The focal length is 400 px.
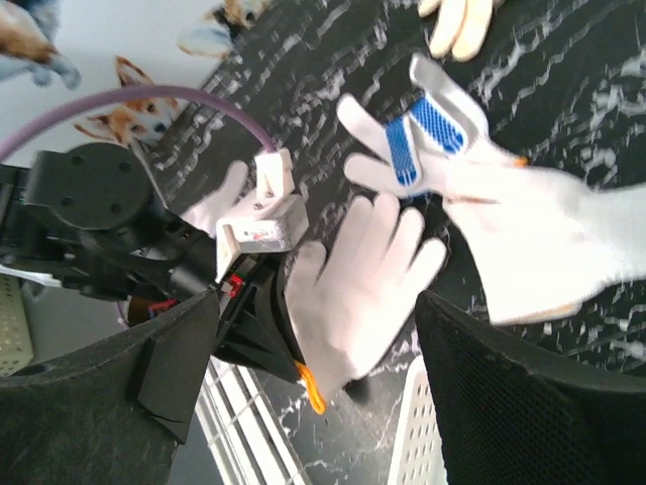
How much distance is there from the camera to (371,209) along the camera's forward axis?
1.361ft

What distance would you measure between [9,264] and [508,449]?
0.339 metres

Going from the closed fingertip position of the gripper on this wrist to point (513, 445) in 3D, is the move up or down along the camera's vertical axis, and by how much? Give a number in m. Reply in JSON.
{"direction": "down", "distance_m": 0.017}

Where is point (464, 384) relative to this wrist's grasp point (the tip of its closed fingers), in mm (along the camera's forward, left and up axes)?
(-52, -37, -14)

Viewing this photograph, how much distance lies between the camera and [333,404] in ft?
1.268

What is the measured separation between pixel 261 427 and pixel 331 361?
0.382 ft

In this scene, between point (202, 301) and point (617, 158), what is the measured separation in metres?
0.346

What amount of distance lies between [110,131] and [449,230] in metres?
0.611

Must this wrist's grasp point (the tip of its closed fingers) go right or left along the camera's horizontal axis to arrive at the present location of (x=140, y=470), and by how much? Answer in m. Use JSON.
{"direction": "left", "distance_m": 0.037}

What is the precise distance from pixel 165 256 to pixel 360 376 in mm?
210

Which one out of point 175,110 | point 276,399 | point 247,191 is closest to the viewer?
point 276,399

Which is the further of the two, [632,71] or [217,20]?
[217,20]

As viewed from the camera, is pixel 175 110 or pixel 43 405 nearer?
pixel 43 405

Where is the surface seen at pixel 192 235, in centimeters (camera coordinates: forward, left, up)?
(30.6, 10.2, 0.8)

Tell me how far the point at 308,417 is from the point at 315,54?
450 mm

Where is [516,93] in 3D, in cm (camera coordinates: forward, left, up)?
(37.3, -18.3, 14.6)

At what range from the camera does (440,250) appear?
0.364m

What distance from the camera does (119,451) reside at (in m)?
0.075

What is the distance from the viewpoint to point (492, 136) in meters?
0.374

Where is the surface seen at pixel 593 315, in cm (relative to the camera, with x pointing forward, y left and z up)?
(29.8, -20.5, -5.2)

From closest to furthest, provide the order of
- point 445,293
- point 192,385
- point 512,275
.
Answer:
point 192,385 → point 512,275 → point 445,293

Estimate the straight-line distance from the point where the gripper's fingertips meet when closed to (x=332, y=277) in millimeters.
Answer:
271

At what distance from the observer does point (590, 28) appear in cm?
35.3

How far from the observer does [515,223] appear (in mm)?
323

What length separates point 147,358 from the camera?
0.284ft

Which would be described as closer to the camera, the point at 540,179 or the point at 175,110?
the point at 540,179

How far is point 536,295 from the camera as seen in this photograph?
0.975 feet
